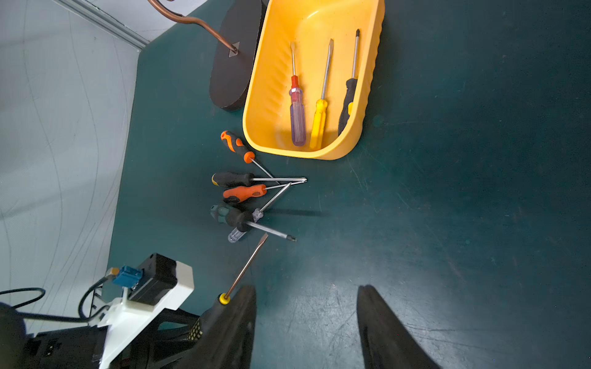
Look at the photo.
How far left or right of the fingertips is the yellow-handled screwdriver seen at <321, 104>? Measure in centimetres. No need to be exact. Digits only. Positive means right.
=> 3
Is the shallow yellow plastic storage box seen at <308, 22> higher or lower than the gripper's aim point in the wrist camera, and by what distance? Measure in centimetres. No need to be exact. Digits only. Positive means up.
=> 15
Estimate how much forward motion is left before the fingertips draw level with the yellow-handled screwdriver seen at <321, 104>. Measure in centimetres. No need to be exact. Digits only.
=> 25
Please say whether the shallow yellow plastic storage box lies to the right of the robot's hand. (Y/N)
=> Y.
In the direction the fingers point, how far is the shallow yellow plastic storage box ahead of the jaws? Measure in centimetres. No need to be exact. Digits only.
=> 35
